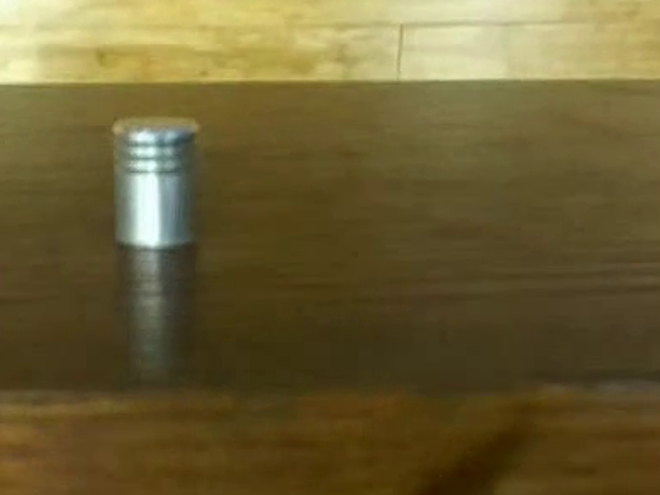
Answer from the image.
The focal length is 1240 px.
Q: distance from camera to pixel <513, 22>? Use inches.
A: 43.9
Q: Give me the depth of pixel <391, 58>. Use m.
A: 1.103
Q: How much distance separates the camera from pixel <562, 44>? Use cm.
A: 112.6
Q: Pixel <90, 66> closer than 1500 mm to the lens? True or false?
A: True
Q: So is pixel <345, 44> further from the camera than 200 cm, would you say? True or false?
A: False
